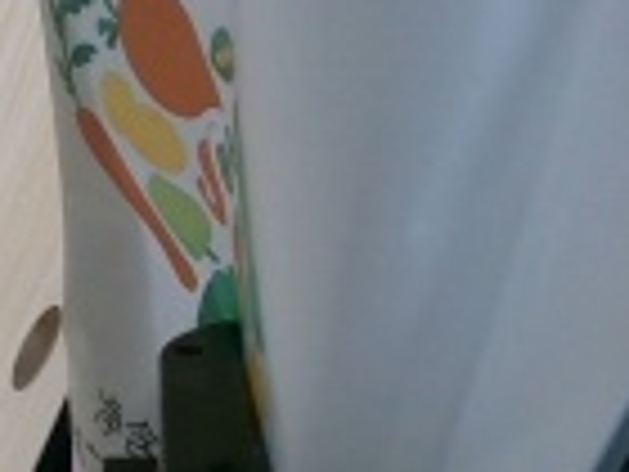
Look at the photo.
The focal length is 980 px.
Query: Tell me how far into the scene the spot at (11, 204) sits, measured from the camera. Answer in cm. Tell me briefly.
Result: Estimated at 40.2 centimetres.
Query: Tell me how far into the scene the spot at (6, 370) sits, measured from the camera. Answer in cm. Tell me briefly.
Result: Estimated at 46.6 centimetres.
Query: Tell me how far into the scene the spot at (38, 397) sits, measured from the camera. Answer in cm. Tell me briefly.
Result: Estimated at 52.8 centimetres.
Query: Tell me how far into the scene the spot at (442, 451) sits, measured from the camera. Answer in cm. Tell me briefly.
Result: Estimated at 6.6 centimetres.
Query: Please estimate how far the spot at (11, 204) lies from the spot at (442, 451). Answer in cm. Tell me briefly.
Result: Approximately 36.4 centimetres.
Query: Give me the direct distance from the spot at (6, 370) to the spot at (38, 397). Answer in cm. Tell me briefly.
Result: ~6.6 centimetres
